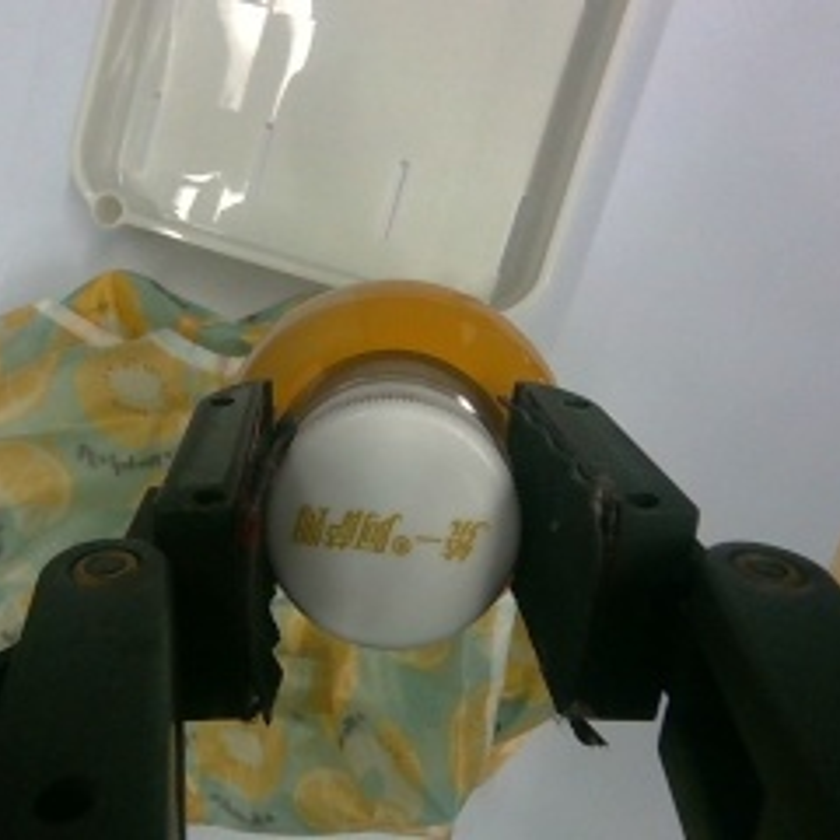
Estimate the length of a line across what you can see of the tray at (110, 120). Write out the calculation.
Actual size ≈ 21.2 cm
Edges: (75, 154), (575, 154)
Apparent size = 575 − 75 = 500 px
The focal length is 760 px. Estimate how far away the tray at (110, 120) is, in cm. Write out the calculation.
Distance = focal length × actual size / apparent size = 760 × 21.2 / 500 = 32.2 cm
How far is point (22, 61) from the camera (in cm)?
35.3
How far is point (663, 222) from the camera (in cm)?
32.6
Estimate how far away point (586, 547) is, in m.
0.078
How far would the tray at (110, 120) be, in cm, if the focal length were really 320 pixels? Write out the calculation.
Distance = focal length × actual size / apparent size = 320 × 21.2 / 500 = 13.6 cm
